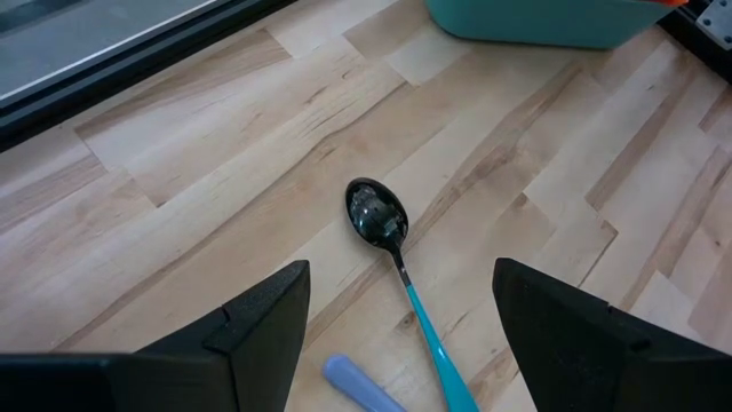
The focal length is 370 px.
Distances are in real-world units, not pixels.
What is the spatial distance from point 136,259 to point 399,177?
0.200m

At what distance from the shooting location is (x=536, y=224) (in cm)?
31.7

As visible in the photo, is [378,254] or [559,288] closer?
[559,288]

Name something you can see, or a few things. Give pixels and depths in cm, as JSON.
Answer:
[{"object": "teal handle", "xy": [432, 341], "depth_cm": 26.1}]

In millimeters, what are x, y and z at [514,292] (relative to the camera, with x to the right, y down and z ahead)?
(37, 21, 93)

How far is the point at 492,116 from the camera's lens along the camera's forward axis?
34.7 centimetres

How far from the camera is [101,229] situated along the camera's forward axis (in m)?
0.249

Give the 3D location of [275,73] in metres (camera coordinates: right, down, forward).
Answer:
(-0.080, -0.116, 0.316)

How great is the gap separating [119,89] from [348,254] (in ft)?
0.709

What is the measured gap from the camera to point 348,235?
28.1 cm

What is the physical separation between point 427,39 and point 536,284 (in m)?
0.333

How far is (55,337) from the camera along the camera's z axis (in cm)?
22.4

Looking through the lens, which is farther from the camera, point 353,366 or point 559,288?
point 353,366

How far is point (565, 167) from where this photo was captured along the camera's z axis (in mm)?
344

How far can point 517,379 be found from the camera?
269mm

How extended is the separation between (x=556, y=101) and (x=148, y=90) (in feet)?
1.214

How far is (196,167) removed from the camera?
27.6cm

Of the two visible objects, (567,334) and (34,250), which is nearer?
(567,334)
